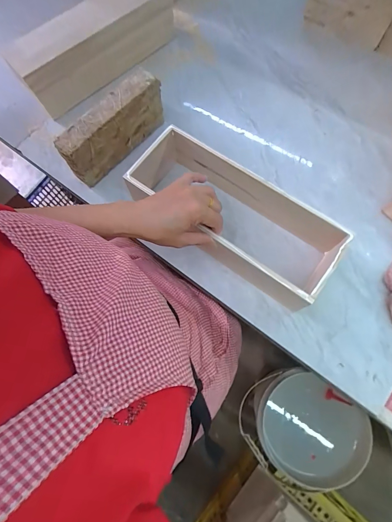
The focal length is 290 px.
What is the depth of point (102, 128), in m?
0.499
